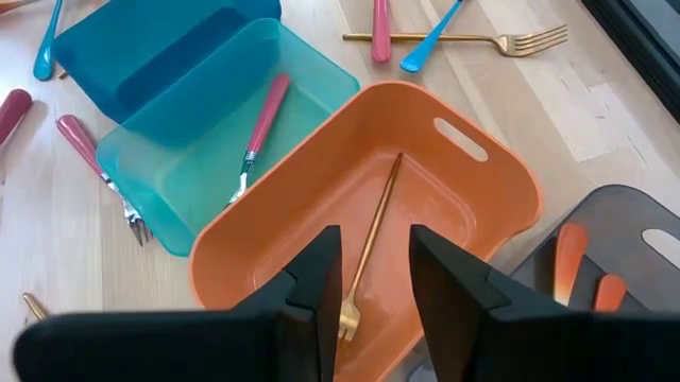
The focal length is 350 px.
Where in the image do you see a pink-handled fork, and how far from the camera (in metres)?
(260,122), 0.325 metres

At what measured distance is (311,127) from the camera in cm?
33.1

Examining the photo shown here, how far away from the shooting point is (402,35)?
35.7cm

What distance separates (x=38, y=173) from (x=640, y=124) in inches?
22.48

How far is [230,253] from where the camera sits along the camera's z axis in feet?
0.810

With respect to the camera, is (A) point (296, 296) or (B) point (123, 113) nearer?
(A) point (296, 296)

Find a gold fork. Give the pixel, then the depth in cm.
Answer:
(372, 239), 28.1 cm

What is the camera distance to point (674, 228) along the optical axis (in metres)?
0.204

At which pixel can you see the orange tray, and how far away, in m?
[425, 202], 0.294 m

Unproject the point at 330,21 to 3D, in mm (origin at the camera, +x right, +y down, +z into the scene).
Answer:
(-8, -188, 381)

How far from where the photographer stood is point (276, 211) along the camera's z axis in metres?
0.265

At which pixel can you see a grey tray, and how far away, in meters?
[627, 255], 0.236 meters

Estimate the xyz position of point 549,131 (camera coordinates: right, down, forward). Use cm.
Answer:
(19.2, -5.5, 31.2)

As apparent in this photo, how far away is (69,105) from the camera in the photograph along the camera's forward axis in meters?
0.369

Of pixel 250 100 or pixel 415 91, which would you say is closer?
pixel 415 91

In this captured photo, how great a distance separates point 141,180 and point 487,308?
32.9 centimetres

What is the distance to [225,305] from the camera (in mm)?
225

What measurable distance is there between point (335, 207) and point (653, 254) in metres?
0.223

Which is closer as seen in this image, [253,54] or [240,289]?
[240,289]

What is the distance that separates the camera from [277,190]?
0.817ft

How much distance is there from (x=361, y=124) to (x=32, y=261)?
1.036 feet
